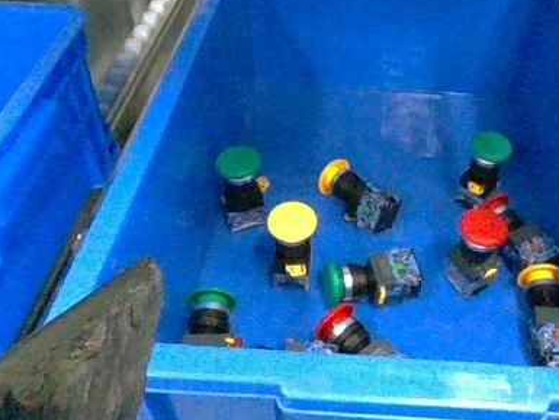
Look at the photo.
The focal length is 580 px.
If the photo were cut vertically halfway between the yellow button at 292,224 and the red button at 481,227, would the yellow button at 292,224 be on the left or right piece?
left

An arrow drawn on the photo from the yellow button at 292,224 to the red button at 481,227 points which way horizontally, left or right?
right

